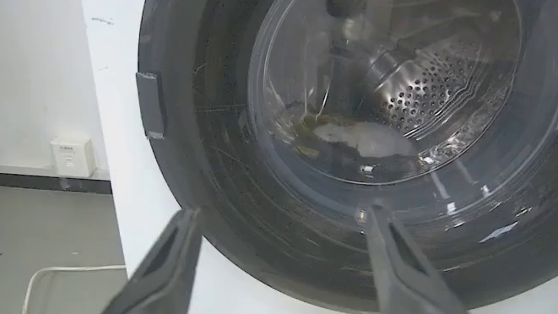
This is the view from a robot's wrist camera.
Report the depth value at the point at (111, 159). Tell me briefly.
Depth: 466 millimeters.

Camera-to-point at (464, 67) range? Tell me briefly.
438 millimeters or so.

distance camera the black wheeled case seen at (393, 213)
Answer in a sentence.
I can't tell, because I don't see any black wheeled case.

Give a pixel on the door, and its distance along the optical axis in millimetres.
(427, 69), 444 millimeters

